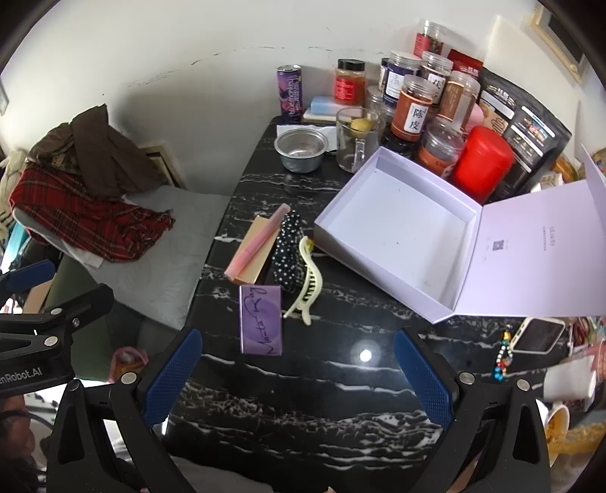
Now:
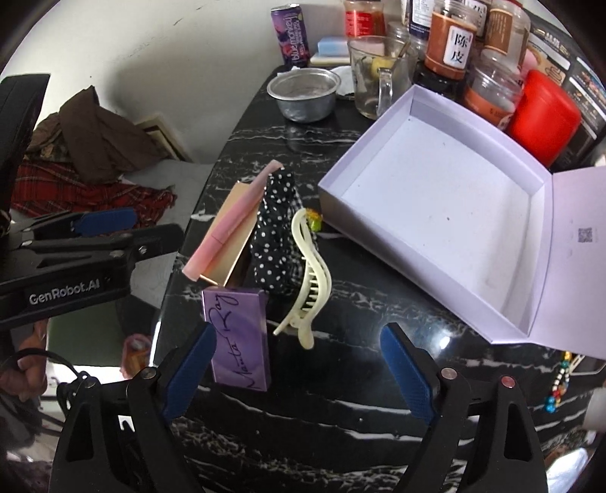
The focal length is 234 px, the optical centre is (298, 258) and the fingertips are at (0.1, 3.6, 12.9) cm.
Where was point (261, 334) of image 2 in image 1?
[280, 314]
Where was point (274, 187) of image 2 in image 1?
[290, 222]
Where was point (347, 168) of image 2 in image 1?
[332, 210]
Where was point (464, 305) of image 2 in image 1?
[410, 298]
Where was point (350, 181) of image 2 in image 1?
[333, 218]
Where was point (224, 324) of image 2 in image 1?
[255, 307]
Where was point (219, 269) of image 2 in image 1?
[249, 272]
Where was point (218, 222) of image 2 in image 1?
[250, 241]
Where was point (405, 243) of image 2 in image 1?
[370, 259]
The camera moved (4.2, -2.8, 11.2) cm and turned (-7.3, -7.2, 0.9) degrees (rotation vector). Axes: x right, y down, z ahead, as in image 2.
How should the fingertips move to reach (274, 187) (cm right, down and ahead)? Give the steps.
Same point in image 1: (290, 222)
Lens distortion: small
Without the rotation = (290, 222) rotated by (7.3, 7.2, -0.9) degrees = (319, 190)
Parallax in x = 319 - 274 = 45 px
Pixels from centre = 319 - 298 = 21 px
Depth = (focal length · move right - pixels from centre · move ahead) / parallax = (234 · 4.2 - 21 · 11.2) / 45 = (982.8 - 235.2) / 45 = 747.6 / 45 = 16.6 cm
Right of the camera ≈ -1.8 cm
Down from the camera ≈ -5.3 cm
Offset = (right, down, depth) - fingertips = (-1.8, -5.3, 16.6) - (0.1, 3.6, 12.9) = (-1.9, -8.9, 3.7) cm
Between the fingers? no
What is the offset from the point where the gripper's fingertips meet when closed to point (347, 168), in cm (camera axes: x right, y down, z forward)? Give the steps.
Same point in image 1: (332, 210)
Lens distortion: too large to triangulate
Depth ≈ 20.5 cm
Right of the camera ≈ 4.6 cm
Down from the camera ≈ -8.5 cm
Offset = (right, down, depth) - fingertips = (4.6, -8.5, 20.5) - (0.1, 3.6, 12.9) = (4.5, -12.1, 7.6) cm
Between the fingers? no
